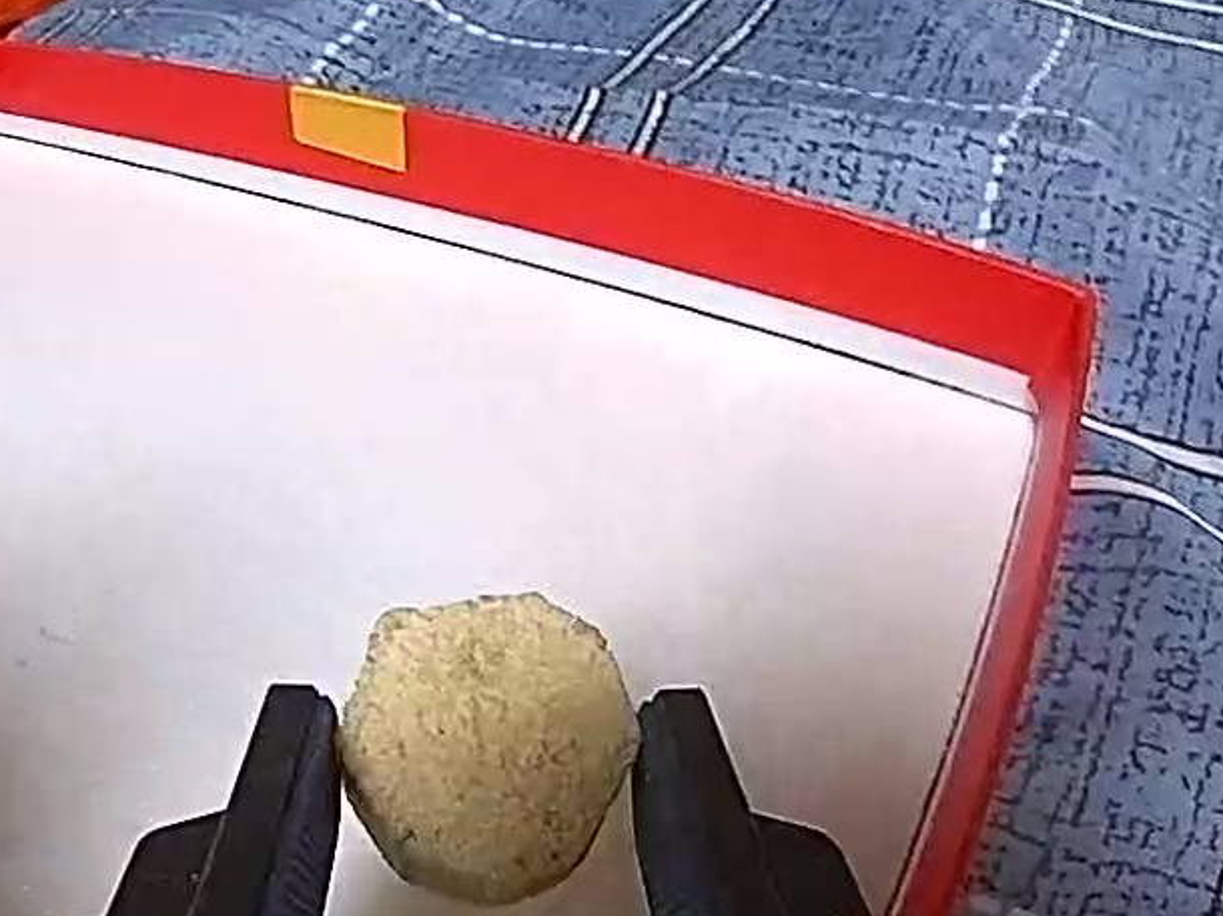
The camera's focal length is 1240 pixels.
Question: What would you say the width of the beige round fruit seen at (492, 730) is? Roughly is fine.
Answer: 3 cm.

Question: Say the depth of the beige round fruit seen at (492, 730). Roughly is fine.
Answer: 11 cm.

